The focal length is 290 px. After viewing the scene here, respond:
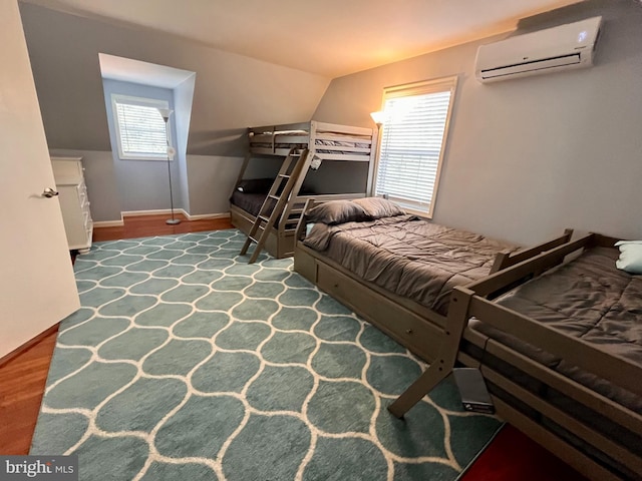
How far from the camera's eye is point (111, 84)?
449cm

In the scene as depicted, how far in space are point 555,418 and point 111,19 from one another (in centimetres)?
432

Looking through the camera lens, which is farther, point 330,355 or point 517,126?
point 517,126

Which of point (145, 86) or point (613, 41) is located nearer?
point (613, 41)

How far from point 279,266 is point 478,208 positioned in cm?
225

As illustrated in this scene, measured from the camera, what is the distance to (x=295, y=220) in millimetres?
3531

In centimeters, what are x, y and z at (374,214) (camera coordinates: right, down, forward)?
(58, -28, 309)

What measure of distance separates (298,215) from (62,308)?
2.32 m

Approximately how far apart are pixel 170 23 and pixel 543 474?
426 cm

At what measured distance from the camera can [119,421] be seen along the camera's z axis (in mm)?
1399

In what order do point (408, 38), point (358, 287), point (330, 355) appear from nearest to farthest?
point (330, 355), point (358, 287), point (408, 38)

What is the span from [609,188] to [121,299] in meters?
4.03

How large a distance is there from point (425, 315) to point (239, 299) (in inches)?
63.1

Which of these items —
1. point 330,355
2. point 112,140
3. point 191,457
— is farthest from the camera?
point 112,140

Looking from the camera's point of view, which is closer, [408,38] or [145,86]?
[408,38]

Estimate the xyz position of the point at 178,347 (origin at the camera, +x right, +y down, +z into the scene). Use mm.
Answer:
(-970, 725, 1937)

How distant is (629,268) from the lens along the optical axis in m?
1.81

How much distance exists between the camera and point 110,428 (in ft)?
4.47

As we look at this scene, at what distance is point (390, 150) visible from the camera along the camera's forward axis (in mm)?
3760

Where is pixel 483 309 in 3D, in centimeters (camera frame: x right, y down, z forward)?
(63, 27, 112)

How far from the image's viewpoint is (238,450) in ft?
4.25

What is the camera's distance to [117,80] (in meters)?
4.48

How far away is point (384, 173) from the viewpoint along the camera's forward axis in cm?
389
